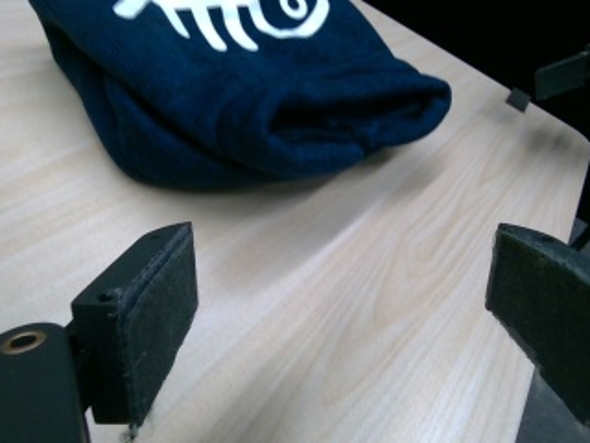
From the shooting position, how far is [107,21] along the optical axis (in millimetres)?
184

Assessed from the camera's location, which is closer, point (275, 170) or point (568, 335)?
point (568, 335)

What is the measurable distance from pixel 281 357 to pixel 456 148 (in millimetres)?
219

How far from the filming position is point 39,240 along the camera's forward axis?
15.7 centimetres

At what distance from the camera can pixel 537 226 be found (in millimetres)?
259

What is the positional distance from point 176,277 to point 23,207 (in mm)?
122

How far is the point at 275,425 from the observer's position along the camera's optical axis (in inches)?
5.38

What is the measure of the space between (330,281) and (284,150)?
64 millimetres

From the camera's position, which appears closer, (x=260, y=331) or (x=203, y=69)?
(x=260, y=331)

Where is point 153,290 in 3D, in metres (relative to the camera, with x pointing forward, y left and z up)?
(0.071, 0.025, -0.012)

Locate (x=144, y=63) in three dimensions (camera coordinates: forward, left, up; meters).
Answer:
(0.176, 0.065, 0.069)

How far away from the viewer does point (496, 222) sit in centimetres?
24.9

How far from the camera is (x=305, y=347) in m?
0.16

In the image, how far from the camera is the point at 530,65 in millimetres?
498

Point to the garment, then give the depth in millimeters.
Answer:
(259, 102), 157 millimeters

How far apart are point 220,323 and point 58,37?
17.1 cm

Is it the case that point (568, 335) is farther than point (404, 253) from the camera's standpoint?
No

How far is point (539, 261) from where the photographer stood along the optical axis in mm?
76
